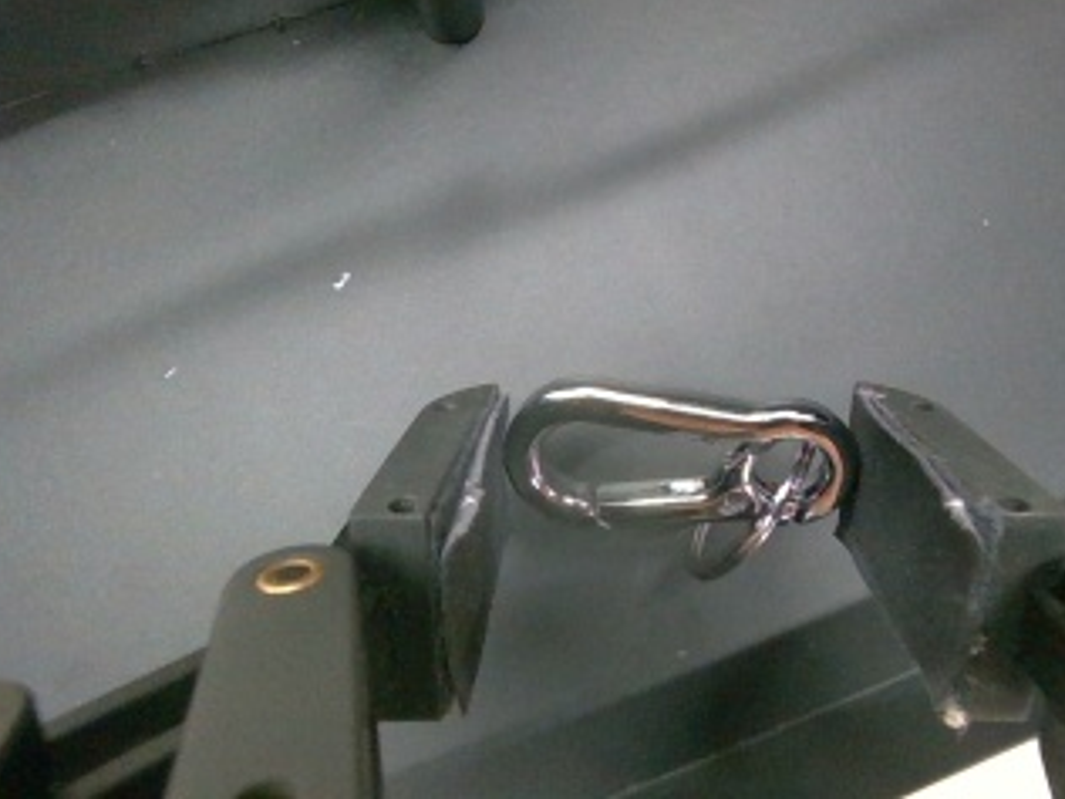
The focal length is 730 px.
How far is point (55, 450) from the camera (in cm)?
12.5
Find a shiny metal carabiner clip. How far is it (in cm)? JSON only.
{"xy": [722, 497], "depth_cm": 9.5}
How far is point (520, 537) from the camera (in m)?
0.13
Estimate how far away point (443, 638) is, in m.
0.07
